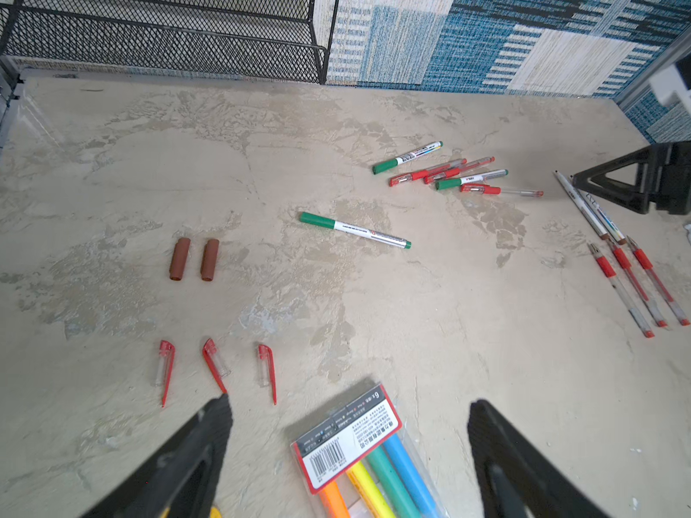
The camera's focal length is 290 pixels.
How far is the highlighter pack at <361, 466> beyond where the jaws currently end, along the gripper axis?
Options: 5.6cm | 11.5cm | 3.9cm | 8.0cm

8.0cm

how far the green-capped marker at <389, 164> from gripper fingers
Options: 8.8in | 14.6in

14.6in

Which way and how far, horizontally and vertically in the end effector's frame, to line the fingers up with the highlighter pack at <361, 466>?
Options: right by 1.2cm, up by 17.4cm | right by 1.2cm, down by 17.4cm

right by 1.2cm, down by 17.4cm

